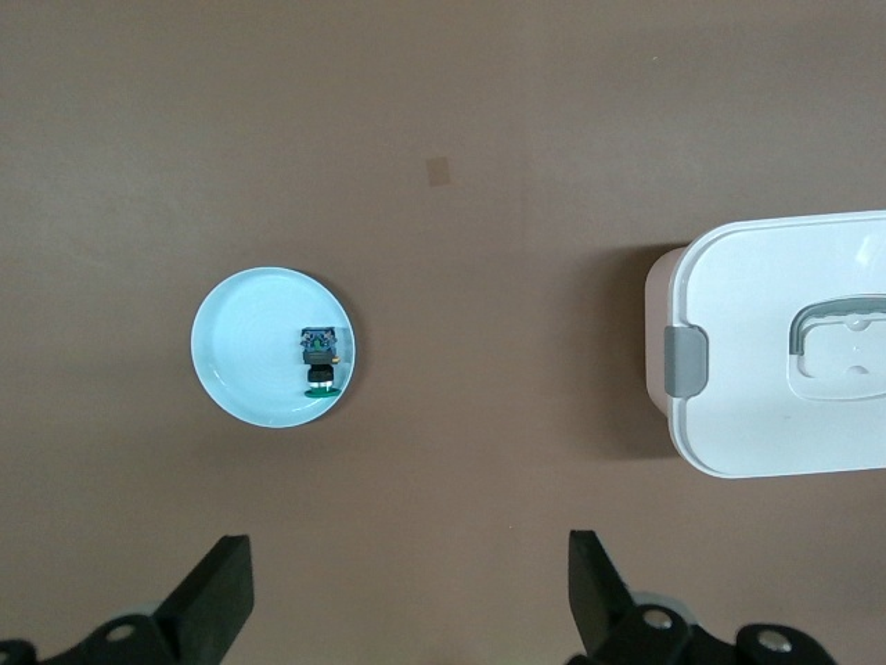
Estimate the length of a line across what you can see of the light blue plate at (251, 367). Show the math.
Real size ≈ 18.4 cm
Edge pixels: (273, 268), (273, 427)
Apparent size = 427 - 268 = 159 px
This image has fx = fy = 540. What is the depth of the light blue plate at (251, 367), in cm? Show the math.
Depth = focal length * real size / apparent size = 540 * 18.4 / 159 = 62.5 cm
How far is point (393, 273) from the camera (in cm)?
61.3
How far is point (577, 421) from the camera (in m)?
0.644
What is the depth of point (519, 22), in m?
0.571
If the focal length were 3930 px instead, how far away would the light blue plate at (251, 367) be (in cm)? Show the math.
Depth = focal length * real size / apparent size = 3930 * 18.4 / 159 = 454.8 cm
